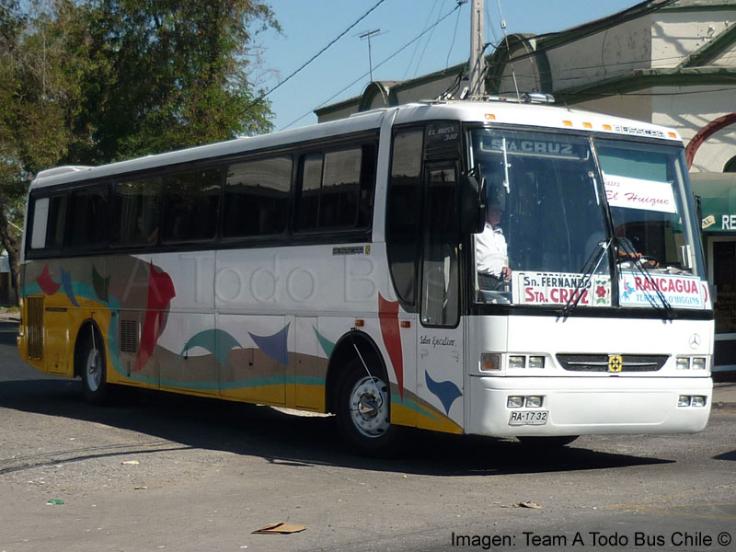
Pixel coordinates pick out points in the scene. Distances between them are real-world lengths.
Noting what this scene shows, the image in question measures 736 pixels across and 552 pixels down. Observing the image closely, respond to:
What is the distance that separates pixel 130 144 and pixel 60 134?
6.63 metres

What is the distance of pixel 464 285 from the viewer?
10.1 metres

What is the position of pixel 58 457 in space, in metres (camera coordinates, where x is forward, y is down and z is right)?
(11.55, 1.82, -3.10)

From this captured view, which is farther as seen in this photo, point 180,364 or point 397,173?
point 180,364

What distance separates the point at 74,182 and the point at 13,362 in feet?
37.0

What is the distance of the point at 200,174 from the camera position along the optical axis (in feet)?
46.8

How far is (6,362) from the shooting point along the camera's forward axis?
2698 centimetres

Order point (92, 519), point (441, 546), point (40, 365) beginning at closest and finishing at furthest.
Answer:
point (441, 546), point (92, 519), point (40, 365)

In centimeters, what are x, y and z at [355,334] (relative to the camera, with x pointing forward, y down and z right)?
(1144, 58, -12)

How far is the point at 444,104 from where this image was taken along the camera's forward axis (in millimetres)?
10688

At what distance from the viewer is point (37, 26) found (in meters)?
42.3

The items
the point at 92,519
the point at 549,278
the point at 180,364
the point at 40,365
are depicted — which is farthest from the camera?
the point at 40,365

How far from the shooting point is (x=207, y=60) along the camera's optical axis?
33.3m

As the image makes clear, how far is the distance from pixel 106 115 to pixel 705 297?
27.0m

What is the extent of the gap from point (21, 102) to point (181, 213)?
94.9ft

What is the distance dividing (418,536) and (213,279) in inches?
272

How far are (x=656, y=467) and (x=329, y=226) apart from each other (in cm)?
399

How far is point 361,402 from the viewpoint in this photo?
37.5 feet

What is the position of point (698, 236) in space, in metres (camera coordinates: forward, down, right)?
(11.12, -0.38, 3.19)

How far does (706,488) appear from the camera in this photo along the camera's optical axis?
9.34 m

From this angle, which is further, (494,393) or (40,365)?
(40,365)

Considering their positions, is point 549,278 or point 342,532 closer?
point 342,532

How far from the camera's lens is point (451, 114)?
412 inches
